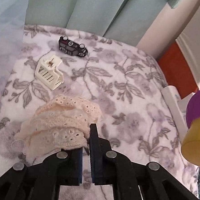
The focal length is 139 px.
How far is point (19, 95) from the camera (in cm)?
21.5
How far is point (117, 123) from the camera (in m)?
0.24
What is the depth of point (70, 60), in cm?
29.7
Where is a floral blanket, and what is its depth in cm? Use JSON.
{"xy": [129, 77], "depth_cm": 32.1}
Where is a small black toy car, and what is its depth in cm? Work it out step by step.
Position in the image: (73, 46)
Edge pixels: (58, 41), (87, 54)
Span in the image = √((87 - 58)² + (54 - 41)²) = 32 px
True span ≈ 7.1 cm
Distance from the camera = focal length · true span / span in the image = 139 · 7.1 / 32 = 30.8 cm
